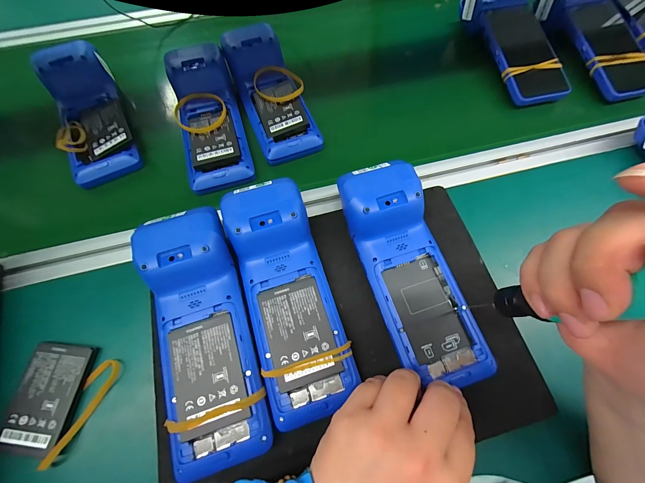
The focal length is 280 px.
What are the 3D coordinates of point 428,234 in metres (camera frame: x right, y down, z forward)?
(0.111, -0.007, 0.291)

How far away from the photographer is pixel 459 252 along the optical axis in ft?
0.995

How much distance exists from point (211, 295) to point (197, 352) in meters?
0.051

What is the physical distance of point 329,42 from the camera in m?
0.588

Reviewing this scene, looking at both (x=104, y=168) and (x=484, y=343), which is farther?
(x=104, y=168)

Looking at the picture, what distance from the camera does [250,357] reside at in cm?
24.9

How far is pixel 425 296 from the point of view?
0.901 feet

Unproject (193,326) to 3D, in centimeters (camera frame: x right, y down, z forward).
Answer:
(-11.8, 7.8, 25.5)

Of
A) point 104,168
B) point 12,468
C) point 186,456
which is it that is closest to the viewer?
point 186,456

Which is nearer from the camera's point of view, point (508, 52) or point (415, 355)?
point (415, 355)

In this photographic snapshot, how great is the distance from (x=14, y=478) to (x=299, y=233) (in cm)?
32.4

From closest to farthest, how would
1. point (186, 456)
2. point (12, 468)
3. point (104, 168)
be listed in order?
point (186, 456), point (12, 468), point (104, 168)

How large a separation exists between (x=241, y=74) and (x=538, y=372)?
0.503 metres

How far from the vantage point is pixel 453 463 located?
16.8 cm

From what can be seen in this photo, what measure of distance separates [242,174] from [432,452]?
0.322 m

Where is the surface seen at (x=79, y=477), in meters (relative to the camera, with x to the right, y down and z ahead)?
(-0.216, 0.211, 0.247)

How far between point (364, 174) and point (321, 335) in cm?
16.3

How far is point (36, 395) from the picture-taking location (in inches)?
9.96

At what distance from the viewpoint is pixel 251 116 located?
1.258 ft

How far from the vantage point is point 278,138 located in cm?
36.6

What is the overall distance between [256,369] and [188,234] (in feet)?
0.452

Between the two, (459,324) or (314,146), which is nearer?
(459,324)

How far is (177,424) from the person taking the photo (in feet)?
0.741
